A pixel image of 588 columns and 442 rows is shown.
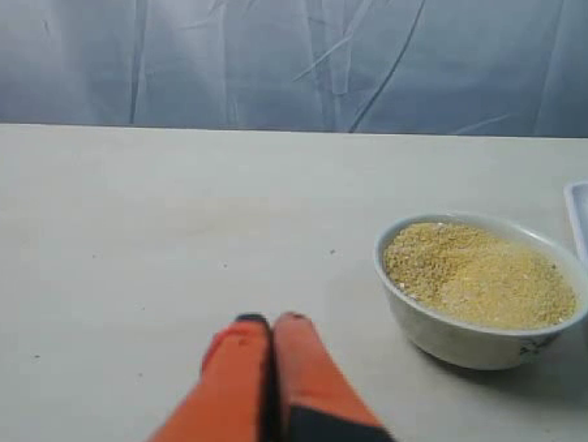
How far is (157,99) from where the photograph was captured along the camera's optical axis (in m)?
0.81

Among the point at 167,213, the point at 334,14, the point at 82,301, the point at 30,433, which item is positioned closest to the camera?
the point at 30,433

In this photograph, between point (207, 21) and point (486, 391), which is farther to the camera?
point (207, 21)

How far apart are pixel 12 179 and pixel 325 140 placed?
0.32 meters

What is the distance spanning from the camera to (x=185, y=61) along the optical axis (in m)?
0.79

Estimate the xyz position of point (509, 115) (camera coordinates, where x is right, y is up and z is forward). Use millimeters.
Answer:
(269, 133, 815)

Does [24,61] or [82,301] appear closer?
[82,301]

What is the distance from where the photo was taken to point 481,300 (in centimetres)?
41.3

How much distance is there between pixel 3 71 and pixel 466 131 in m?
0.59

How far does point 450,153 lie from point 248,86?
26.8 centimetres

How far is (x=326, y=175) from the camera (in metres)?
0.63

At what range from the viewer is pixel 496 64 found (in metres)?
0.78

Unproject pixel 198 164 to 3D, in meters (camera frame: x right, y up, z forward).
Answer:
(-0.096, 0.057, 0.641)

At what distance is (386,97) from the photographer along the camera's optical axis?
2.639 feet

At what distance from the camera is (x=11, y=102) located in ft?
2.67

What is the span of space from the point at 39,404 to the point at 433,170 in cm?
43.1

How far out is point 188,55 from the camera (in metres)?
0.78

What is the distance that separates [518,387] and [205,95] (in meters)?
0.55

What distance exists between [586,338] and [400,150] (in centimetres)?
30.3

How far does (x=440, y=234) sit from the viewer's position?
46.0 centimetres

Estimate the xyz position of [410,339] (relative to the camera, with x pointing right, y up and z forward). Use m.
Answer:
(0.073, -0.075, 0.415)

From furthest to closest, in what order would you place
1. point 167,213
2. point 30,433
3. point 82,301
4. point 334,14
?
point 334,14
point 167,213
point 82,301
point 30,433
